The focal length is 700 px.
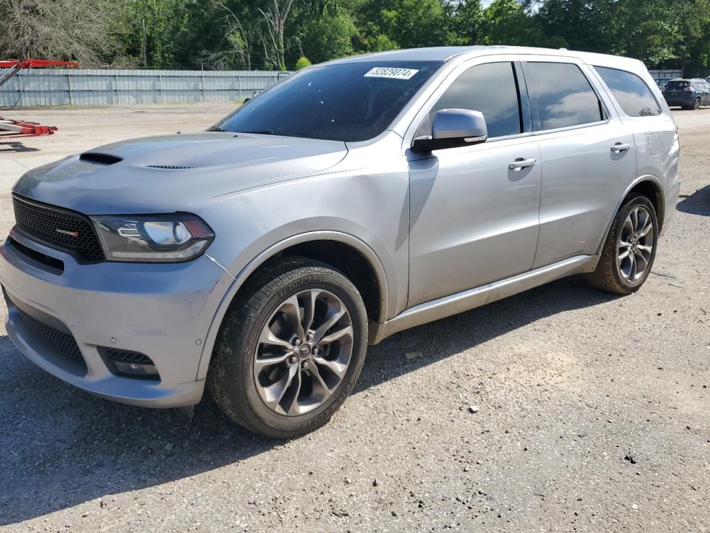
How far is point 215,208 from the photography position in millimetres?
2835

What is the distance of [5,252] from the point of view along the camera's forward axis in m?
3.40

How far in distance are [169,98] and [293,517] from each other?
37.7m

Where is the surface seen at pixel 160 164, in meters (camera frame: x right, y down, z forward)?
(-0.89, -0.46, 3.13)

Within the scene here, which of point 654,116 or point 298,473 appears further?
point 654,116

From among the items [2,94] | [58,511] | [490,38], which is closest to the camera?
[58,511]

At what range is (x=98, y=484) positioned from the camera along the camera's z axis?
9.50 feet

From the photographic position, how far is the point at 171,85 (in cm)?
3765

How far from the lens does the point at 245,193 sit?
115 inches

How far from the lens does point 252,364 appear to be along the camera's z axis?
299cm

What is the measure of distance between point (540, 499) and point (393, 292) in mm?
1188

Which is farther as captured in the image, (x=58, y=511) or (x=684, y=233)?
(x=684, y=233)

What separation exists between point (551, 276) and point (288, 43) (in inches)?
2495

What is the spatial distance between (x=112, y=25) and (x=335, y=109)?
147ft

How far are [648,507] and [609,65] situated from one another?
3.62m

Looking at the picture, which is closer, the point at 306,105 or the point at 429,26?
the point at 306,105

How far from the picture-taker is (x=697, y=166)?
13.8m

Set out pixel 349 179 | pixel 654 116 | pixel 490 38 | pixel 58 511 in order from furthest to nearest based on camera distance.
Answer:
pixel 490 38, pixel 654 116, pixel 349 179, pixel 58 511

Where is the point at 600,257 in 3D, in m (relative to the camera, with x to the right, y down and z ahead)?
(1.80, -0.07, 5.17)

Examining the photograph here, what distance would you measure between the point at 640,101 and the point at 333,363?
3657 mm

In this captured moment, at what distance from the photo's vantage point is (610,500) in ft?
9.48

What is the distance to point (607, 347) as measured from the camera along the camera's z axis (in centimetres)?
453

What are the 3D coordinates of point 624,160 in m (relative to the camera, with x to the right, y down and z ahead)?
(1.94, -0.76, 5.05)
